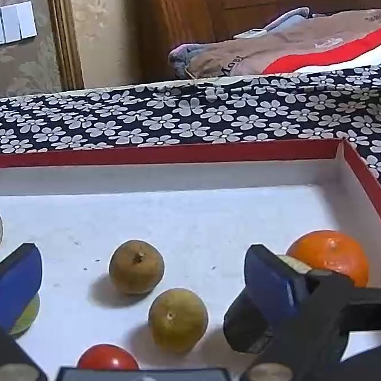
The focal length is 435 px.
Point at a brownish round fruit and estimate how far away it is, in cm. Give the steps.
Position in the image: (137, 267)
Edge pixels: (115, 288), (155, 248)
Apparent size = √((155 - 115)² + (288 - 248)²) = 57 px
Real size ≈ 2.9 cm
Depth = focal length · real size / apparent size = 435 · 2.9 / 57 = 22.1 cm
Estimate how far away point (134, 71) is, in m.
1.303
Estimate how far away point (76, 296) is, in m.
0.222
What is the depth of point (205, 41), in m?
1.267
